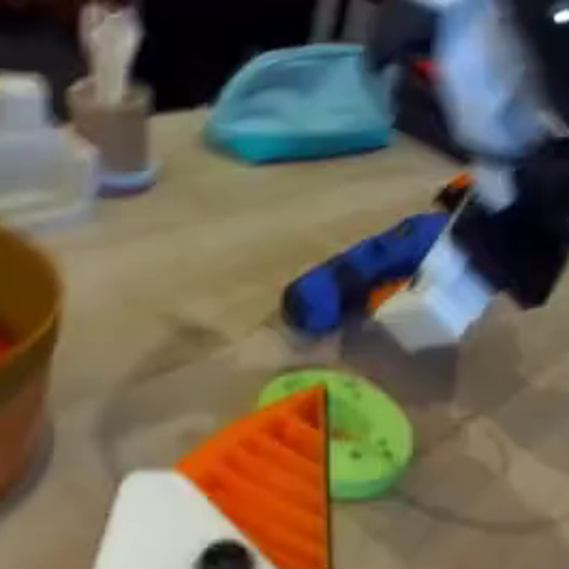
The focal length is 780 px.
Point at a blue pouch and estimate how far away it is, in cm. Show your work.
Position in the image: (300, 108)
Opposite edges: (293, 47), (302, 157)
Span in pixels = sqrt((302 - 293)**2 + (157 - 47)**2) = 110 px
Real span ~ 9.8 cm
Depth = focal length * real span / span in pixels = 780 * 9.8 / 110 = 69.5 cm
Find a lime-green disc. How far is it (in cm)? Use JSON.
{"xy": [373, 431], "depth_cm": 42.6}
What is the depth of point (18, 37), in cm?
167.0
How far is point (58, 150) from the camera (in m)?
0.541
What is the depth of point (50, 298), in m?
0.329
